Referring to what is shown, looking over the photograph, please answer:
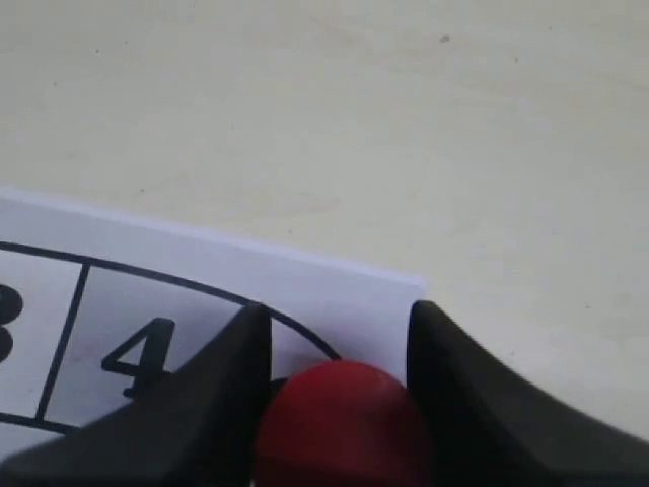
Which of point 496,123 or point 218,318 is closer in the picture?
point 218,318

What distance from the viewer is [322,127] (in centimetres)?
16.9

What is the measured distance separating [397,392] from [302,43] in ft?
0.42

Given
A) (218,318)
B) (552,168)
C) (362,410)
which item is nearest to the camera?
(362,410)

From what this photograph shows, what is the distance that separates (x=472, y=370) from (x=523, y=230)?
0.316 feet

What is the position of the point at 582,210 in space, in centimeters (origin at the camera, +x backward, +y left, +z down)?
(-17.2, -8.8, -0.4)

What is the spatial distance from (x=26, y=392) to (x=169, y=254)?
5.3 cm

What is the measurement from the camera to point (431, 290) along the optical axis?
15.9cm

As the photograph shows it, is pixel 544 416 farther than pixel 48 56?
No

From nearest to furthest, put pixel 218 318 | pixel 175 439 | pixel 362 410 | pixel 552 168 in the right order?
pixel 175 439 < pixel 362 410 < pixel 218 318 < pixel 552 168

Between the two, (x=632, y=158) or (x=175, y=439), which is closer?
(x=175, y=439)

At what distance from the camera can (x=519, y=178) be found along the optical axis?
0.17m

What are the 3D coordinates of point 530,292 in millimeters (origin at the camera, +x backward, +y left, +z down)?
(-163, -67, 22)

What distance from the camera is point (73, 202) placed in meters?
0.15

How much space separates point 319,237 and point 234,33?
0.255ft

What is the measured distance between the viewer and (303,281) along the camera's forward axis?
0.508 feet

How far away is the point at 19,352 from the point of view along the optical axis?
14.1 cm

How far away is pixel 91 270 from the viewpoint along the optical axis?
0.15m

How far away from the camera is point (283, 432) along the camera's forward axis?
92 millimetres

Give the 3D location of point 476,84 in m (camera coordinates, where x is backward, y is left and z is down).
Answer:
(-0.180, -0.055, -0.050)

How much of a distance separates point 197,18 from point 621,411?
0.19 meters

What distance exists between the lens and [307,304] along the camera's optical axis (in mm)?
153
